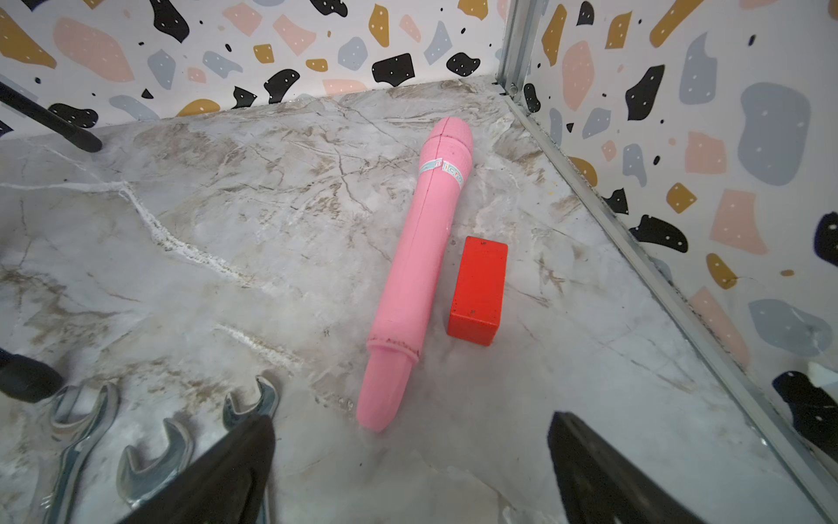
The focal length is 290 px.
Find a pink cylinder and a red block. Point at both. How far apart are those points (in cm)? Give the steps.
Pink cylinder: at (421, 273), depth ~ 17.9 cm
Red block: at (477, 291), depth ~ 17.6 cm
Difference in the image plane ~ 3.5 cm
Depth difference = 17.9 - 17.6 = 0.3 cm
Distance = sqrt(difference in the image plane**2 + depth difference**2) = sqrt(3.5**2 + 0.3**2) = 3.5 cm
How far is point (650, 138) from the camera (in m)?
0.26
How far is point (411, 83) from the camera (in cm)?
41.9
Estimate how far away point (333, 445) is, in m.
0.16
